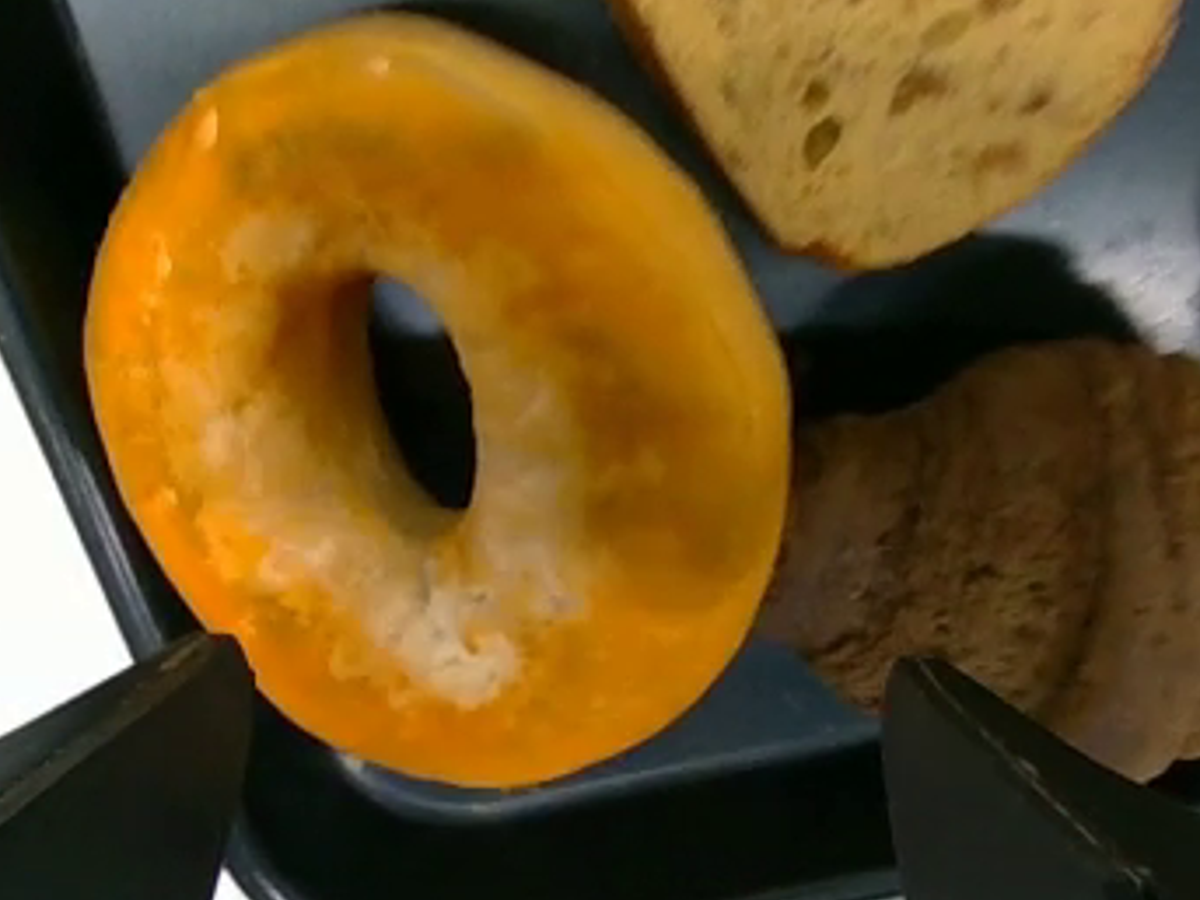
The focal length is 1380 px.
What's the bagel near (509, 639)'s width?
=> 83 mm
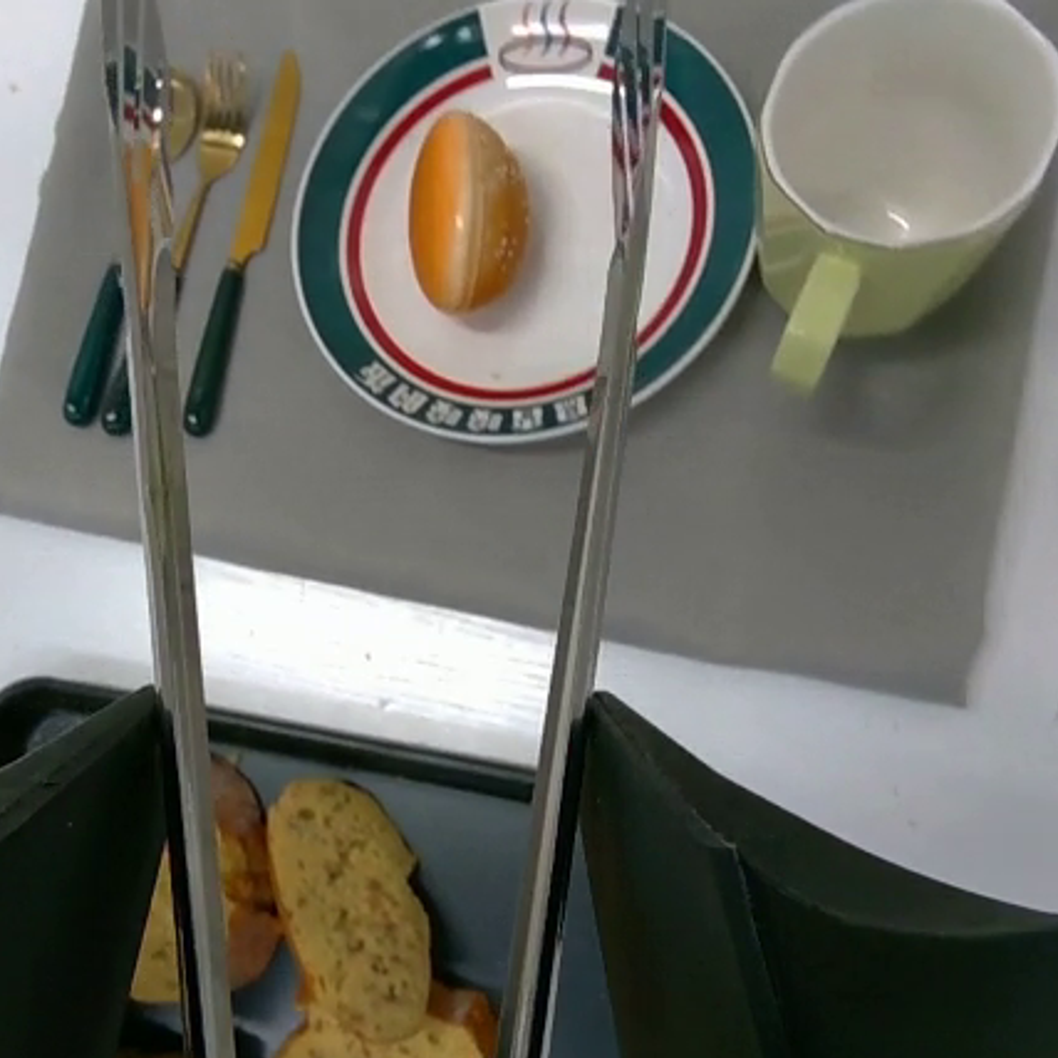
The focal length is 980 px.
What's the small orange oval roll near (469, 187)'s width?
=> 49 mm
